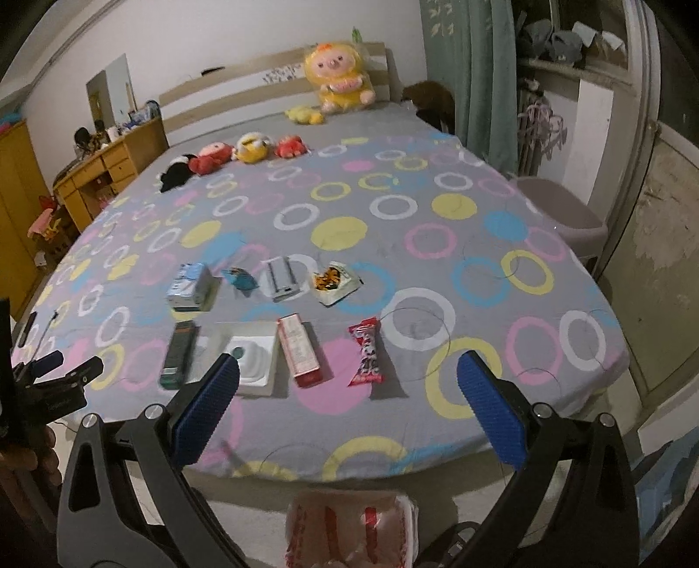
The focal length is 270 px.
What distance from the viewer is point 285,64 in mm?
1381

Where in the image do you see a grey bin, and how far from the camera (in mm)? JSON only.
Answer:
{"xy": [564, 214], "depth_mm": 604}

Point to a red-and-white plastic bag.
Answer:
(350, 531)

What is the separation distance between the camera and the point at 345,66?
123.7 centimetres

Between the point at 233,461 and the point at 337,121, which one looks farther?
the point at 337,121

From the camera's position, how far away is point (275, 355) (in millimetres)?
319

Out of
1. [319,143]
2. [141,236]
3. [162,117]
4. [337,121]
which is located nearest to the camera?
[141,236]

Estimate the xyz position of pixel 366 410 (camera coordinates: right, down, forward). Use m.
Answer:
(0.019, 0.147, 0.278)

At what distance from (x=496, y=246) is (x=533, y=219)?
0.533 ft

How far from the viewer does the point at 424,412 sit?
26.9 cm

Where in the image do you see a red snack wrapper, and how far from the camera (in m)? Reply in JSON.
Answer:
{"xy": [367, 353], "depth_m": 0.294}

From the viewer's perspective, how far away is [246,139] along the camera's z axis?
88.6cm

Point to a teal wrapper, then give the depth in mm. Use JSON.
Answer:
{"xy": [240, 278], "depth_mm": 422}

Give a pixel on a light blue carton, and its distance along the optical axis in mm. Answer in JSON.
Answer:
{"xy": [189, 287], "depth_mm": 397}

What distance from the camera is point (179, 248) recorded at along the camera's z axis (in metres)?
0.557

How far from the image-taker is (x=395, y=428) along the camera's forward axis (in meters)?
0.261

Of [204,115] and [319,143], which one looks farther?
[204,115]

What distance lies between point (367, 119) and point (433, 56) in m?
0.803

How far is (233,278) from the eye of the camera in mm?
411

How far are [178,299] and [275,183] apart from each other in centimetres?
47.4

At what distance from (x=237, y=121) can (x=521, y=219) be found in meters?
1.951

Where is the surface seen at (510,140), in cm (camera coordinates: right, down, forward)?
(66.3, -57.6, 85.5)

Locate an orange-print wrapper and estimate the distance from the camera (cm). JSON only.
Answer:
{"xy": [332, 282], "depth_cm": 41.8}
